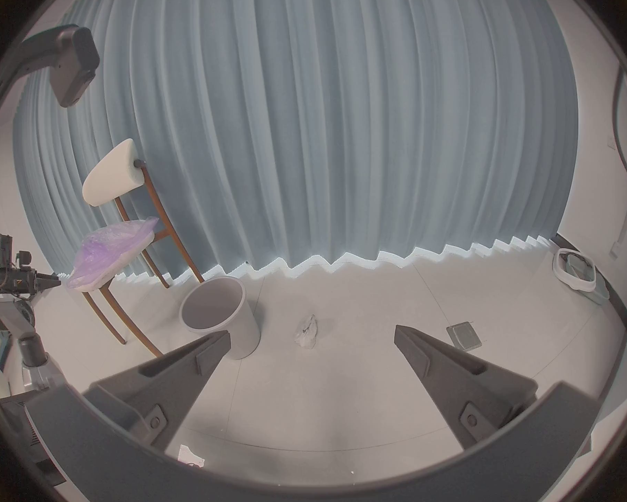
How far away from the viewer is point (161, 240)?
2.748ft

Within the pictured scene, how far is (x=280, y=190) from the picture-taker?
688 millimetres

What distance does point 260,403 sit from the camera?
0.437m

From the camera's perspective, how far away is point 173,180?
2.319 ft

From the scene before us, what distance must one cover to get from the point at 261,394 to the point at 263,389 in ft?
0.061

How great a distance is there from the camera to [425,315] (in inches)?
25.18

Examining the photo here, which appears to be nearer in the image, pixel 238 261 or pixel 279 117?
pixel 279 117

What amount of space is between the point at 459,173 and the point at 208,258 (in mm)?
1406

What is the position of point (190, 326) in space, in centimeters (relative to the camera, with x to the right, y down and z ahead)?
(-35.5, 22.0, 43.7)

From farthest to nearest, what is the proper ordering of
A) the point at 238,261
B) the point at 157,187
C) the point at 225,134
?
the point at 238,261 → the point at 157,187 → the point at 225,134

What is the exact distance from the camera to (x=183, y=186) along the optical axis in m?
0.752

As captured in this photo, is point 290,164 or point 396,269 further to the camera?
point 396,269

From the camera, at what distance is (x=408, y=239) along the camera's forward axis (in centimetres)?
86.2

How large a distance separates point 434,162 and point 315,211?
588 mm

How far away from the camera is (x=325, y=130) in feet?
1.835

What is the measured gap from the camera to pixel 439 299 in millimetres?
690

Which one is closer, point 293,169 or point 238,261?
point 293,169

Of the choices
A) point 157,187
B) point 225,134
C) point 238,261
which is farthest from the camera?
point 238,261

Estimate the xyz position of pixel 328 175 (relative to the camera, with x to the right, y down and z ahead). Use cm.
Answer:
(5.7, -29.3, 66.2)

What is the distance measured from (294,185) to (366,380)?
0.775 metres

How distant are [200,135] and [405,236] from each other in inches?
42.12

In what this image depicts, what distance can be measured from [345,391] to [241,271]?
0.791 meters

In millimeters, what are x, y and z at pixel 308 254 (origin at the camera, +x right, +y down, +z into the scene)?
(-29, 18, 985)
